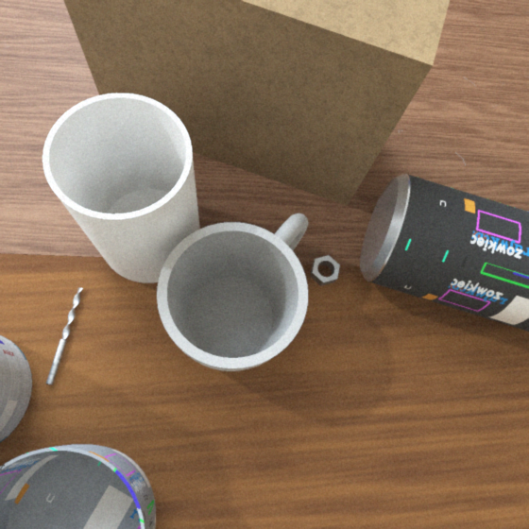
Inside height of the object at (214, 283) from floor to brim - 2.4 inches
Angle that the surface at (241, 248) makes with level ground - 86 degrees
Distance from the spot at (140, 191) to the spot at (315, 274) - 4.8 inches
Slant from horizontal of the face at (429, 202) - 8 degrees
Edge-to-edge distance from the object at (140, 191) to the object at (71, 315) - 0.8 inches
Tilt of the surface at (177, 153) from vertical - 0 degrees
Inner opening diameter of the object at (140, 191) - 2.3 inches
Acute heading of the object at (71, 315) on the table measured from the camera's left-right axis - 80 degrees
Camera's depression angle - 71 degrees
